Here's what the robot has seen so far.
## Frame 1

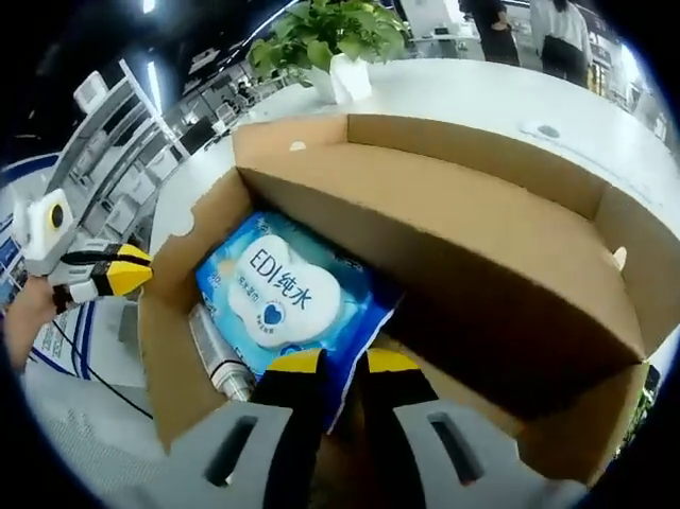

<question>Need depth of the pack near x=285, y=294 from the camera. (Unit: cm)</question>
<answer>Around 15 cm.</answer>
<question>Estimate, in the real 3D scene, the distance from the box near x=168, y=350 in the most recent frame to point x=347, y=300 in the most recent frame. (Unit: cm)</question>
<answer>Around 14 cm.</answer>
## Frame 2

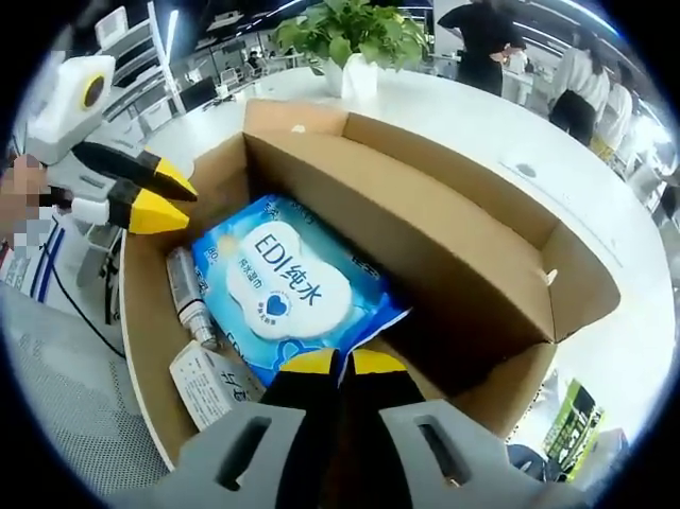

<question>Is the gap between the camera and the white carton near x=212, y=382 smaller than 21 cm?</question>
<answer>Yep.</answer>
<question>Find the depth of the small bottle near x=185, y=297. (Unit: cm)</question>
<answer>Around 15 cm.</answer>
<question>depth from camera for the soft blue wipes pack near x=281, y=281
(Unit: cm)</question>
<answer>Around 15 cm.</answer>
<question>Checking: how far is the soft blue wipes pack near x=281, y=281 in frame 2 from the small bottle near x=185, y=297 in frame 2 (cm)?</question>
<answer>Around 9 cm.</answer>
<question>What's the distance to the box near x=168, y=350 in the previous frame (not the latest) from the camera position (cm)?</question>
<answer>Around 12 cm.</answer>
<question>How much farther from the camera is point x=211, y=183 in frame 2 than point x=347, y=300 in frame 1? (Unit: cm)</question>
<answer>7 cm.</answer>
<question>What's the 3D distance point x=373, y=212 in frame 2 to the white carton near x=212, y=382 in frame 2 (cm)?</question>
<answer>Around 12 cm.</answer>
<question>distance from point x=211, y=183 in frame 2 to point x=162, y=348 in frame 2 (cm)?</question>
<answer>Around 17 cm.</answer>
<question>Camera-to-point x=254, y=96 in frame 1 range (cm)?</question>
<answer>Around 449 cm.</answer>
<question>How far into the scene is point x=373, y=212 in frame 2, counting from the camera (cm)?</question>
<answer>Around 11 cm.</answer>
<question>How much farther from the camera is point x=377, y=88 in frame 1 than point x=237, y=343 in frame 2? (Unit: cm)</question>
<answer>34 cm.</answer>
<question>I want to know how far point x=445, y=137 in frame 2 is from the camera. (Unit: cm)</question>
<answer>Around 32 cm.</answer>
